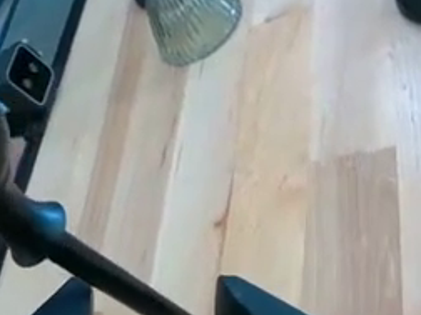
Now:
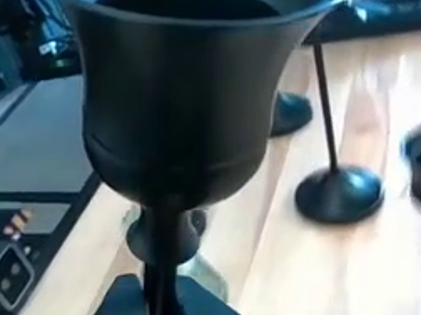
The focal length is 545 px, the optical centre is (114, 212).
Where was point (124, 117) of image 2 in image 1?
moved
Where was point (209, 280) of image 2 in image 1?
out of view
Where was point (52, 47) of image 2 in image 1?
out of view
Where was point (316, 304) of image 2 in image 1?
out of view
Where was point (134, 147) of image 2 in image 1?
moved
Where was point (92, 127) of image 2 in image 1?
moved
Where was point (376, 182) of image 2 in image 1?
out of view
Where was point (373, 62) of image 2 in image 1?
out of view
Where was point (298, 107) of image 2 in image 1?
out of view
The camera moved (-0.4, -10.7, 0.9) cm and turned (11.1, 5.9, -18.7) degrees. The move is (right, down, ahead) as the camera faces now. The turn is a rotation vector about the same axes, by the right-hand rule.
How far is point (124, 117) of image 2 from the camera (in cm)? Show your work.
Match in image 1: it moved, so can't triangulate
Depth ≈ 8.2 cm
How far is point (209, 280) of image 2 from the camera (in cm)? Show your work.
Match in image 1: out of view, so can't triangulate
Depth ≈ 40.8 cm
